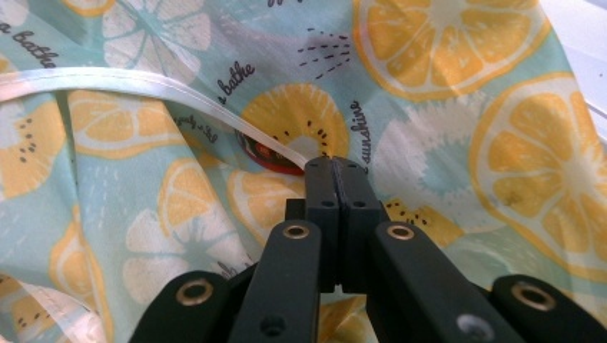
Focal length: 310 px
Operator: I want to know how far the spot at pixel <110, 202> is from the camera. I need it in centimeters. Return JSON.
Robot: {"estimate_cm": 9}
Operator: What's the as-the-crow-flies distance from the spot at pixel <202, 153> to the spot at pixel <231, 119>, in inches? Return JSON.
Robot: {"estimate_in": 1}
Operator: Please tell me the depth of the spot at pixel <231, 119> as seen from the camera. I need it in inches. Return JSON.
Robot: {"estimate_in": 6}
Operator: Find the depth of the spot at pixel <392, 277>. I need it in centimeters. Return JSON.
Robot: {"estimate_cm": 6}
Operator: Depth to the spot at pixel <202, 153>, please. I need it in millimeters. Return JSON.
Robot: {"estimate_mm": 153}
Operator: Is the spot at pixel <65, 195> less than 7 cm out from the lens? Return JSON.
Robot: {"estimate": false}
